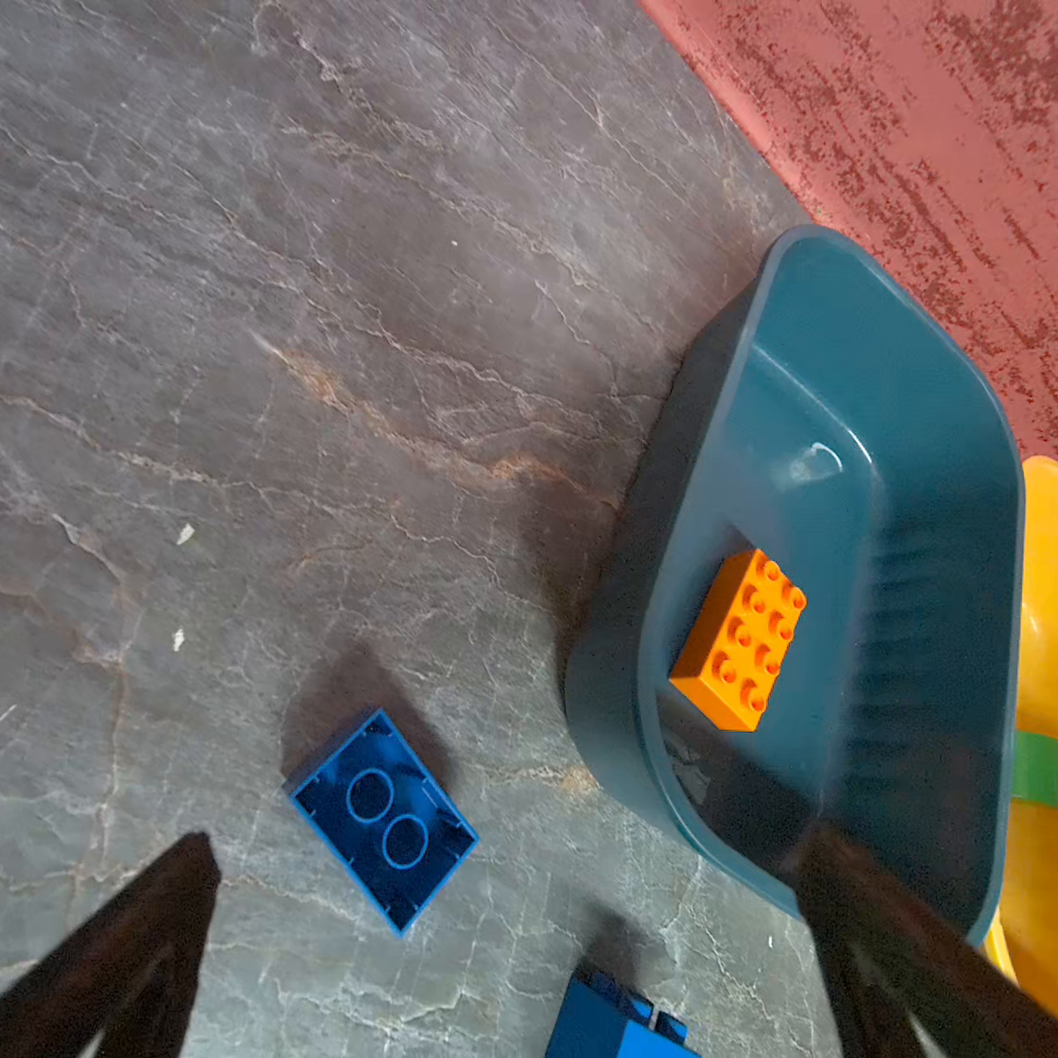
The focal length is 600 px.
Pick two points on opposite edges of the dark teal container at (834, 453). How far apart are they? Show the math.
Real size: about 24.3 cm
Edge pixels: (764, 896), (864, 253)
Size in the image = sqrt((864 - 764)^2 + (896 - 253)^2) = 651 px
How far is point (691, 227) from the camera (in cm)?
31.9
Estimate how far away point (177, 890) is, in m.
0.08
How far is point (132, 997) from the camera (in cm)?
7.6
